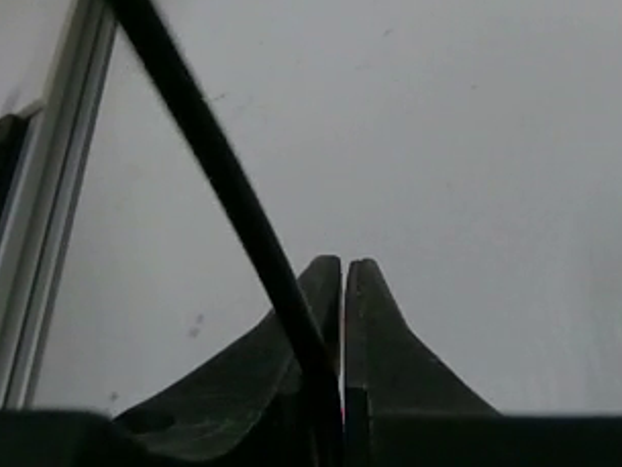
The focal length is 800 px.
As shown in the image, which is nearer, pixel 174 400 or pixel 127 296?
pixel 174 400

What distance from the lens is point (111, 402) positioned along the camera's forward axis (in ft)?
0.97

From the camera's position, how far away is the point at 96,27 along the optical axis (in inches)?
19.81

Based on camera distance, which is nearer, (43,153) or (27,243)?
(27,243)

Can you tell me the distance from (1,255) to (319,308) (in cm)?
31.5

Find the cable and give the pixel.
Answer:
[141,27]

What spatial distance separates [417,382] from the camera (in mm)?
88

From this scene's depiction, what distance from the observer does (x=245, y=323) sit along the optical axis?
0.898ft

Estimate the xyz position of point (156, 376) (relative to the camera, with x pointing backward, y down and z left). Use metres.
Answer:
(-0.288, 0.049, 0.053)

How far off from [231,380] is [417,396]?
0.81 inches

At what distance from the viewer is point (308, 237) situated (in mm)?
276

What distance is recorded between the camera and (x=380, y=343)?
0.10 m

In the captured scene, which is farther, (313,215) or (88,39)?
(88,39)

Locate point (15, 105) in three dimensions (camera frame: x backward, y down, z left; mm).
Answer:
(-483, -76, 174)

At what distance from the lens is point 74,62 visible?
49.3 cm

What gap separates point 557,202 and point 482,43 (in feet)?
0.26

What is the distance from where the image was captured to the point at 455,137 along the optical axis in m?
0.26

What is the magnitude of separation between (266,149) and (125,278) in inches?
3.04
